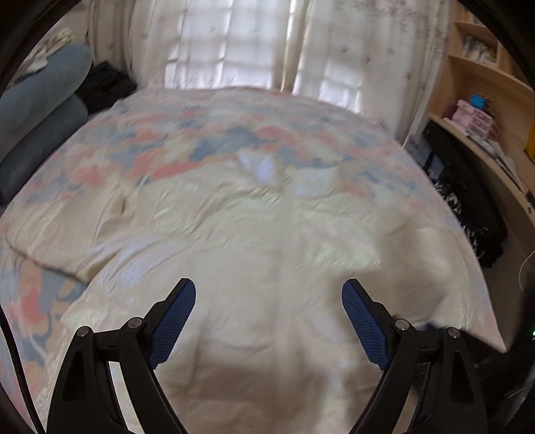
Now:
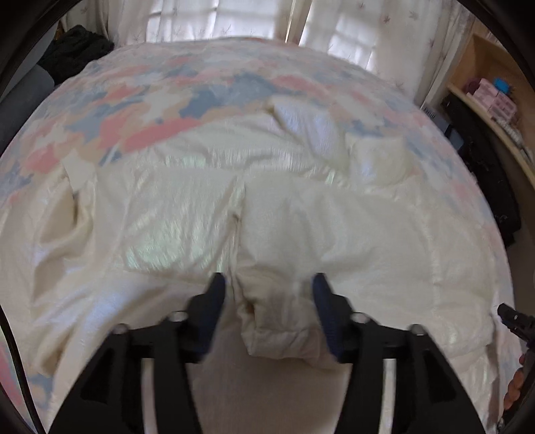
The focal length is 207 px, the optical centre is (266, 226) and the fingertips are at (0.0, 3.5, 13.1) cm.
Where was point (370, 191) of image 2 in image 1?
[297, 203]
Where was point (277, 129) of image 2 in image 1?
[238, 169]
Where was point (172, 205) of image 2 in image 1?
[179, 206]
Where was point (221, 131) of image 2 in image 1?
[209, 170]
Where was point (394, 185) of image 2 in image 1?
[318, 199]
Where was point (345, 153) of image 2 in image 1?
[280, 180]
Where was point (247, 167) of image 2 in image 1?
[218, 189]
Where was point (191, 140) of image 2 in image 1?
[193, 175]
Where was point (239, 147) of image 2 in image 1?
[216, 179]
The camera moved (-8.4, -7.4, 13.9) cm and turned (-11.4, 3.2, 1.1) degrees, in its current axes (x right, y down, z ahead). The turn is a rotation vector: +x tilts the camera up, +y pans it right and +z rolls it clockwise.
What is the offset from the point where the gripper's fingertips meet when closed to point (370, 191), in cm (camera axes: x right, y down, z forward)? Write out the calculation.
Same point in image 1: (297, 203)
Lens distortion: too large to triangulate
Estimated depth: about 21.8 cm
Right of the camera: about 12.3 cm
Down from the camera: about -4.2 cm
From the fingertips = (right, down, depth) - fingertips = (12.3, -4.2, 21.8) - (0.0, 3.5, 13.1) = (12.3, -7.7, 8.7) cm
Between the fingers? no
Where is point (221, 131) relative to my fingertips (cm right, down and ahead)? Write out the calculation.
Same point in image 1: (209, 170)
Lens distortion: too large to triangulate
Estimated depth: about 18.7 cm
Right of the camera: about -4.5 cm
Down from the camera: about -9.6 cm
From the fingertips = (right, down, depth) - fingertips = (-4.5, -9.6, 18.7) - (0.0, 3.5, 13.1) = (-4.5, -13.1, 5.6) cm
Between the fingers? no
